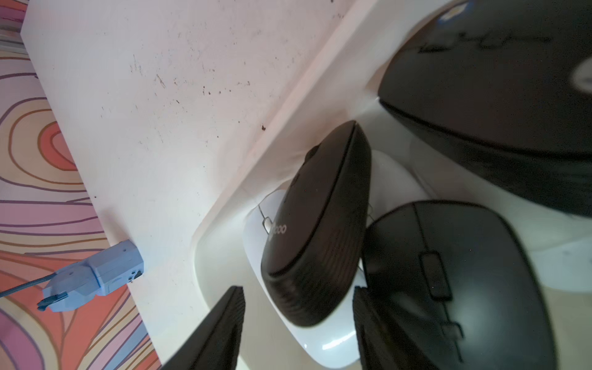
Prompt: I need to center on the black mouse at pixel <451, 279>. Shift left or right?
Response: Right

